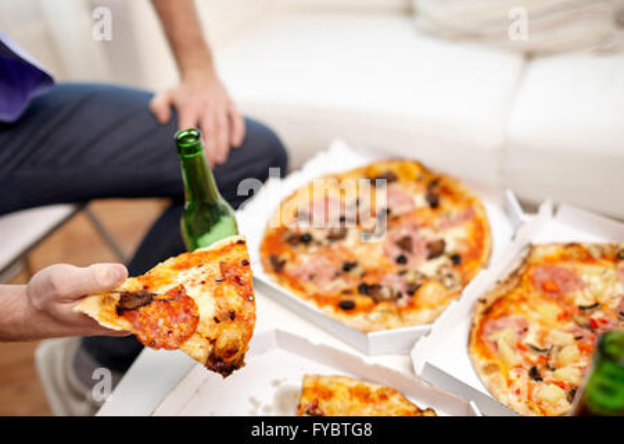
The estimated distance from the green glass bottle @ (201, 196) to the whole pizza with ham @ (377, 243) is 260 mm.
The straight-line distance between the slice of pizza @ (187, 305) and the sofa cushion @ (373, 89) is 783 mm.
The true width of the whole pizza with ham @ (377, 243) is 298 mm.
